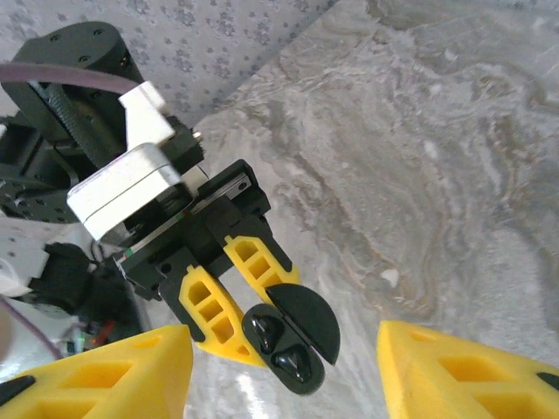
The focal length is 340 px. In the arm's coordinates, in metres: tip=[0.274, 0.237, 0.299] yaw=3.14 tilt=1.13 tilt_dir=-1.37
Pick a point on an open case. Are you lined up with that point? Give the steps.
Open case: at (288, 349)
Spot straight below the gripper: below the picture
Error right in the picture ≈ -0.025 m
Error up in the picture ≈ 0.015 m
Picture right, in the arm's axes = (cos(yaw), sin(yaw)) = (cos(3.14), sin(3.14)) = (-1.000, 0.002)
Picture up, in the arm's axes = (-sin(yaw), cos(yaw)) = (-0.002, -1.000)
Move = error right × picture right + error up × picture up = -0.025 × (-1.000, 0.002) + 0.015 × (-0.002, -1.000) = (0.025, -0.015) m
Goal = tip + move = (0.274, 0.237) + (0.025, -0.015) = (0.299, 0.222) m
Distance to move = √(0.025² + (-0.015)²) = 0.029 m
Lined up (within 0.02 m)? 0.029 ≥ 0.02, so no
